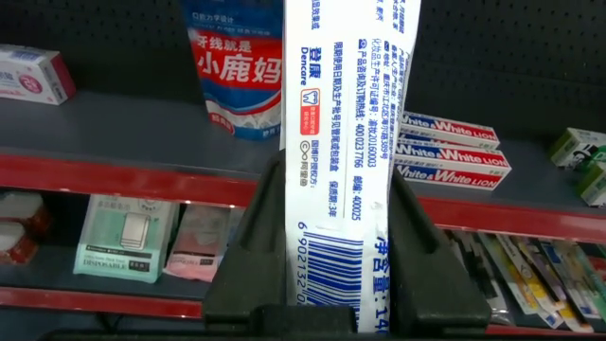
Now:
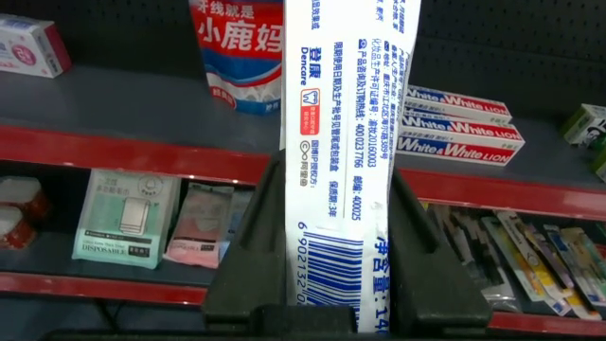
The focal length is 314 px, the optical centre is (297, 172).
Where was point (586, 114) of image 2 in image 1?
[572, 138]
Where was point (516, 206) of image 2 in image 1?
[504, 228]
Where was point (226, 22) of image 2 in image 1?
[225, 56]
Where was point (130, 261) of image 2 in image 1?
[130, 276]
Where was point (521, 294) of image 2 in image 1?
[514, 306]
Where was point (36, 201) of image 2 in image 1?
[38, 216]
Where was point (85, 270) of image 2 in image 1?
[85, 284]
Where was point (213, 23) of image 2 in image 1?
[212, 56]
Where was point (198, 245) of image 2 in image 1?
[197, 260]
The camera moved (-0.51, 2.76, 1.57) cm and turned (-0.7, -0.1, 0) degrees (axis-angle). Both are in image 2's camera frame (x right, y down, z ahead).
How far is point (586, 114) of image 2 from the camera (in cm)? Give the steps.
Same point in image 1: (572, 138)
Lens distortion: too large to triangulate
Depth ≈ 44.2 cm
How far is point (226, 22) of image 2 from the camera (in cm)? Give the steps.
Same point in image 1: (225, 56)
Lens distortion: small
With the camera's turn undone = (225, 56) rotated by (0.7, 0.1, 0) degrees = (225, 52)
Shift in y = 52 - 22 = 30 px
Pixels from centre = 52 - 172 = -120 px
Depth = (focal length · move down - pixels from centre · move ahead) / shift = (314 · 2.76 - (-120) · 1.57) / 30 = (866.64 - (-188.4)) / 30 = 1055.04 / 30 = 35.2 cm
